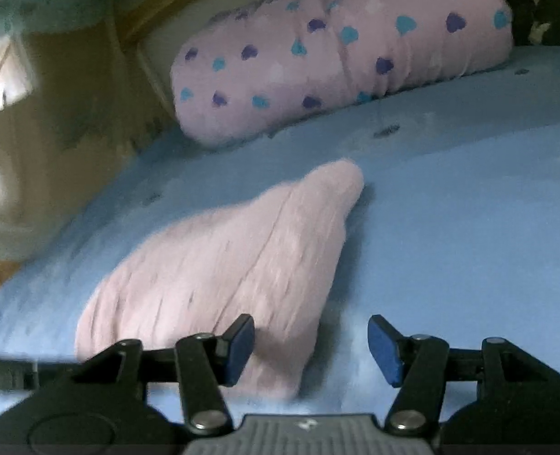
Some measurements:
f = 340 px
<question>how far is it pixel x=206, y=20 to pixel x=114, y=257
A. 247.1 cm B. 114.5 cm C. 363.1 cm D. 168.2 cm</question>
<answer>B. 114.5 cm</answer>
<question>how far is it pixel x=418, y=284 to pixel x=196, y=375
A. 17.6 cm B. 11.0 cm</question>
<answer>A. 17.6 cm</answer>
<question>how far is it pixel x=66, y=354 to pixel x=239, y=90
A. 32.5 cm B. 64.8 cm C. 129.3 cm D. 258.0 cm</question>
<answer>B. 64.8 cm</answer>
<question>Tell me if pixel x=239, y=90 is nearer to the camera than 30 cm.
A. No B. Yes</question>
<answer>A. No</answer>
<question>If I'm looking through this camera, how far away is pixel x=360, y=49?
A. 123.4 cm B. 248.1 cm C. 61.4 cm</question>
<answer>C. 61.4 cm</answer>
